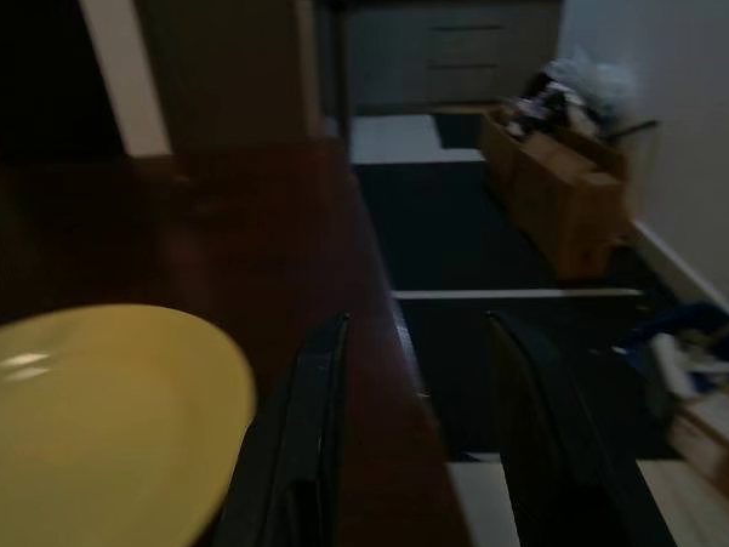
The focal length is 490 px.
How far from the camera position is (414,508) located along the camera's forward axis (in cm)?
19.1

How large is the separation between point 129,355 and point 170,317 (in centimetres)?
2.8

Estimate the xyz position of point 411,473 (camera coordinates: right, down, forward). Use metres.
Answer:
(0.020, 0.082, 0.204)

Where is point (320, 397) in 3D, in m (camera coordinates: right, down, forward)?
(-0.007, 0.019, 0.076)

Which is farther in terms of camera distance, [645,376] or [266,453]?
[645,376]

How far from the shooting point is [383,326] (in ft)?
0.945

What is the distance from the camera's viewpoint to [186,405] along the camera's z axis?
224mm

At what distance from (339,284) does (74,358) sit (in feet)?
0.518

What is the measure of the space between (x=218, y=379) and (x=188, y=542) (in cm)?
8.0

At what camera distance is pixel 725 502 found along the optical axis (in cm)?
83.9

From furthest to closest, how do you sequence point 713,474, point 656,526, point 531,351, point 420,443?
1. point 713,474
2. point 420,443
3. point 531,351
4. point 656,526

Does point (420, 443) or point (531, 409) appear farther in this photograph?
point (420, 443)

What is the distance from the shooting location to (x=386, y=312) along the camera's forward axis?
300mm

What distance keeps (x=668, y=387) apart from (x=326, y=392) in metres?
1.096

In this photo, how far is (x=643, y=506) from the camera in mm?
65

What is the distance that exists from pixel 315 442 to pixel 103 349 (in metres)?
0.233

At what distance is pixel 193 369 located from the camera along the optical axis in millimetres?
238

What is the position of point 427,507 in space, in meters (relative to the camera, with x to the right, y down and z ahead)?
(0.024, 0.090, 0.192)

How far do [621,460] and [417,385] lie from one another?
0.180 m

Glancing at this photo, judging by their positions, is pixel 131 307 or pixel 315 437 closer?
pixel 315 437

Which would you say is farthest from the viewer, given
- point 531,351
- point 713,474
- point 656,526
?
point 713,474

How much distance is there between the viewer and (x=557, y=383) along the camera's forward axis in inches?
3.14

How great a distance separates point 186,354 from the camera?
9.69 inches
